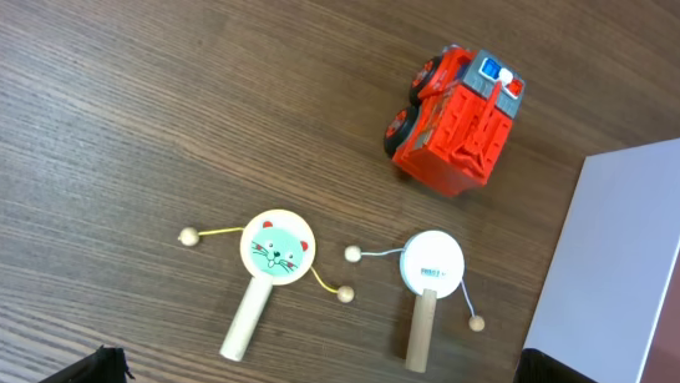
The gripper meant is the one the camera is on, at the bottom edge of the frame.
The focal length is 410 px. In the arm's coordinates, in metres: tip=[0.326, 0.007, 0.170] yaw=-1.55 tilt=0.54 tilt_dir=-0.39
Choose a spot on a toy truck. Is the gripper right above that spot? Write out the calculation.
Toy truck: at (445, 136)
Going straight down, the gripper lands at: (258, 286)
Error right in the picture ≈ 0.101 m
Error up in the picture ≈ 0.091 m
Picture right, in the arm's axes = (cos(yaw), sin(yaw)) = (cos(-1.55), sin(-1.55)) = (0.021, -1.000)
Picture up, in the arm's axes = (-sin(yaw), cos(yaw)) = (1.000, 0.021)
Move = error right · picture right + error up · picture up = 0.101 · (0.021, -1.000) + 0.091 · (1.000, 0.021) = (0.093, -0.099) m
Target = tip + move = (0.326, 0.007) + (0.093, -0.099) = (0.419, -0.092) m
Length of the move = √(0.093² + (-0.099)²) = 0.136 m
Lined up (within 0.02 m)? 0.136 ≥ 0.02, so no
